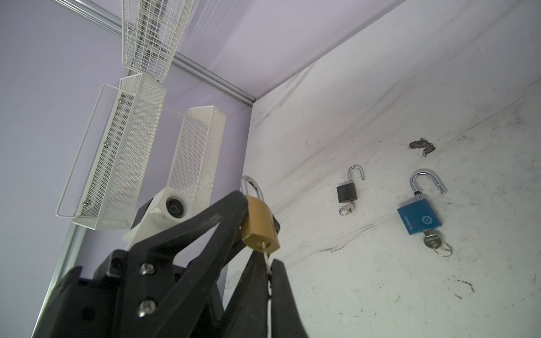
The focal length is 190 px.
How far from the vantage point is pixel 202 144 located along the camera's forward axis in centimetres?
60.6

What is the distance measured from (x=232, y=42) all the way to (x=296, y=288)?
61.2cm

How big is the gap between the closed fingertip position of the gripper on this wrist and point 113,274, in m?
0.081

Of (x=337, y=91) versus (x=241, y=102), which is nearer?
(x=337, y=91)

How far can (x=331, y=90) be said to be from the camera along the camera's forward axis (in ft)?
1.464

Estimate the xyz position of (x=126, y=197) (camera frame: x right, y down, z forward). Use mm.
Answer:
(-303, 69, 407)

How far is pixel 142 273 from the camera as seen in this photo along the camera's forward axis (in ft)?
0.327

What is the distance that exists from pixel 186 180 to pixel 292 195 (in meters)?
0.328

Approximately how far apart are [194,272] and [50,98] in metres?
0.625

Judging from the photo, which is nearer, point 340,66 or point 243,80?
point 340,66

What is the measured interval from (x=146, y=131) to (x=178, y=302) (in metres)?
0.462

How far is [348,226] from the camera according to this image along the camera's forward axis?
33.8 centimetres

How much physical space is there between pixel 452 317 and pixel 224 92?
763 mm

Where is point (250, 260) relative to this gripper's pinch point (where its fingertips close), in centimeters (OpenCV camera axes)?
(-0.8, 0.0, 1.0)

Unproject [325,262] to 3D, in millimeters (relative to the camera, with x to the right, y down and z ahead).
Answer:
(108, 173, 356)

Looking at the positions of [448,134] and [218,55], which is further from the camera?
[218,55]

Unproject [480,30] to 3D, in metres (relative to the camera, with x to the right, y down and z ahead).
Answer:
(0.292, -0.171, 0.259)

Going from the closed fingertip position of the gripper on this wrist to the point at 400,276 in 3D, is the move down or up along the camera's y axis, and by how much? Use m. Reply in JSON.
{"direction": "down", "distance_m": 0.097}

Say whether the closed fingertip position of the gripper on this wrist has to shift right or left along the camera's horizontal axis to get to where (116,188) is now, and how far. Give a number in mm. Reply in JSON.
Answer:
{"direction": "left", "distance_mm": 306}

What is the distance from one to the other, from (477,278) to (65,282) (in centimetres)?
35.9

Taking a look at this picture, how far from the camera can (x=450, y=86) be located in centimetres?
27.1

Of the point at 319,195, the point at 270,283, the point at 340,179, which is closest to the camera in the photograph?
the point at 270,283

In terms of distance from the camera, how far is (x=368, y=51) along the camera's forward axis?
15.40 inches

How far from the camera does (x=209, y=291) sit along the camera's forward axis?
86mm

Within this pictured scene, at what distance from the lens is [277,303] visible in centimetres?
6.7

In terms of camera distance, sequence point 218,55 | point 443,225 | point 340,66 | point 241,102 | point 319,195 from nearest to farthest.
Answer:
point 443,225 < point 319,195 < point 340,66 < point 218,55 < point 241,102

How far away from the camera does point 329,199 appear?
0.382 m
